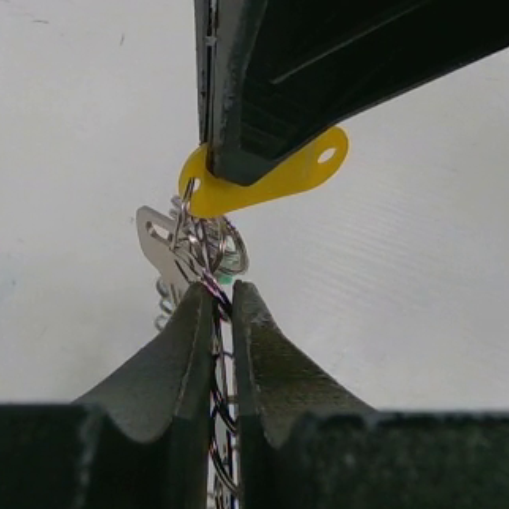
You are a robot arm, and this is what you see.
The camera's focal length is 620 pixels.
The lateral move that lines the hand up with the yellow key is 3 centimeters to the right.
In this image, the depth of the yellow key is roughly 16 centimeters.
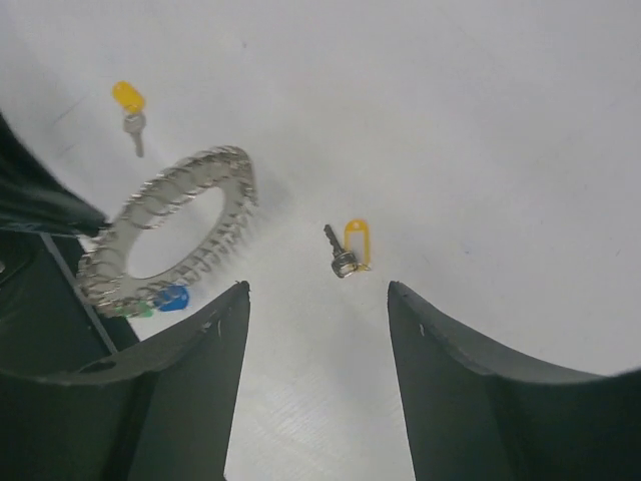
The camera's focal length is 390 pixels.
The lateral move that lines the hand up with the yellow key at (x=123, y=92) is 22 centimeters to the left.
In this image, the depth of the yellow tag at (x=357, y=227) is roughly 37 centimeters.
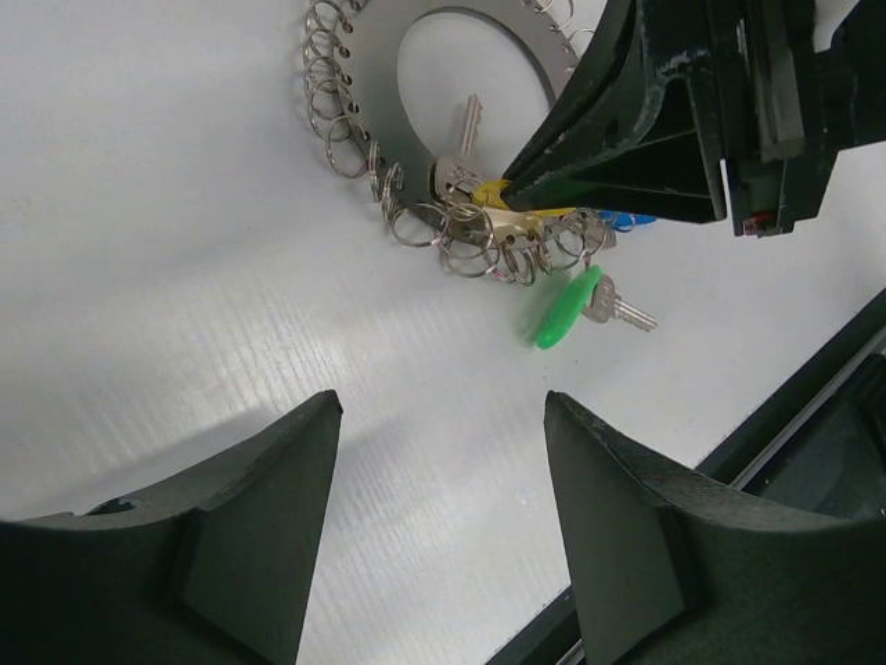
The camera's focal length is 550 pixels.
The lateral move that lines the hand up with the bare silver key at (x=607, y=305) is 8 centimeters to the right.
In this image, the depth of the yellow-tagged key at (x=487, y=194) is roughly 22 centimeters.
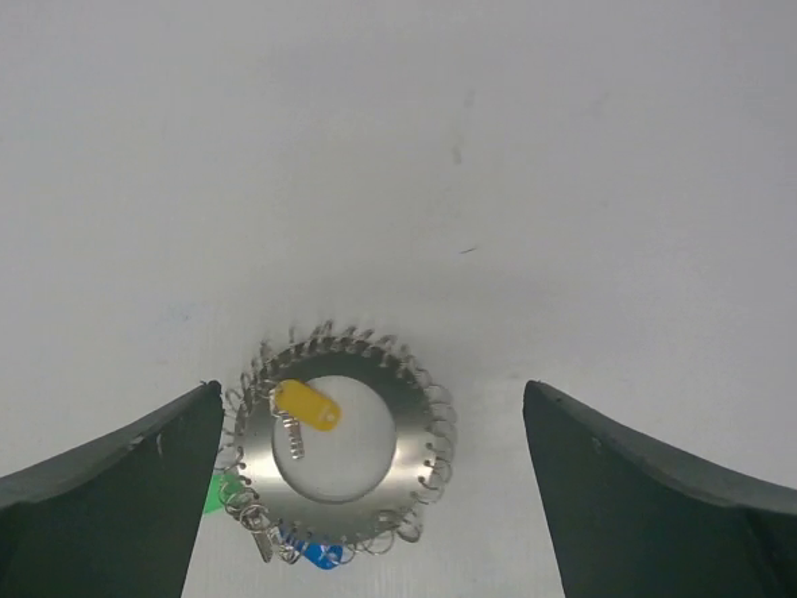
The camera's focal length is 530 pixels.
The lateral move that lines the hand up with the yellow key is 6 centimeters to the left.
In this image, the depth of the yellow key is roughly 38 centimeters.
